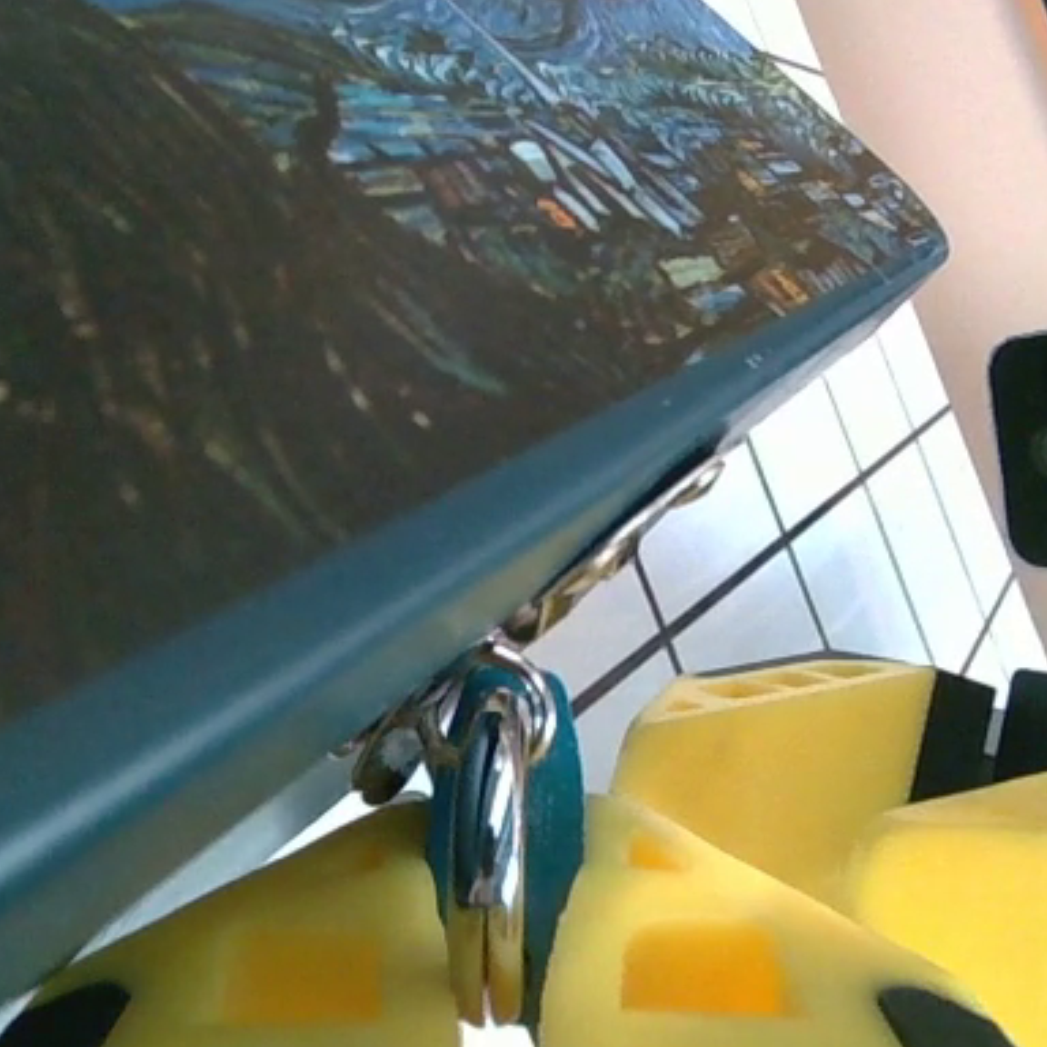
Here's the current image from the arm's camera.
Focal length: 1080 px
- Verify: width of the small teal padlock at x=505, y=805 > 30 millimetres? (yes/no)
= no
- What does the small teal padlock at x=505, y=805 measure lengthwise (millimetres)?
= 25
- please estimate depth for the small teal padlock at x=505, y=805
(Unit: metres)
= 0.075
